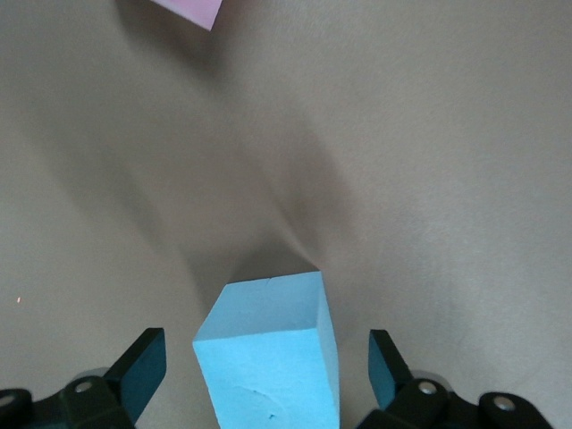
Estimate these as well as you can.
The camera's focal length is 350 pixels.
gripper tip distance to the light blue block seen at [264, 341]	0.3 inches
